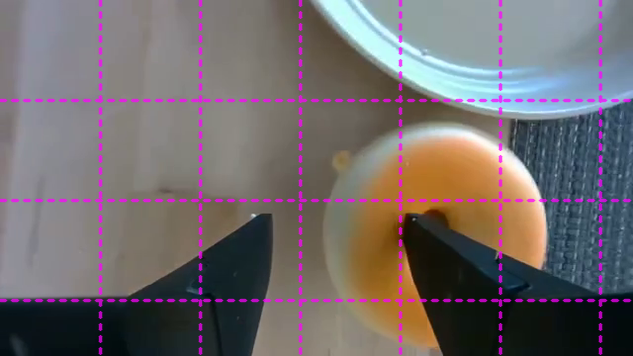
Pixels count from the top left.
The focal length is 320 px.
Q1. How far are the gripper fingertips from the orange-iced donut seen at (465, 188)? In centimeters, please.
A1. 4.2

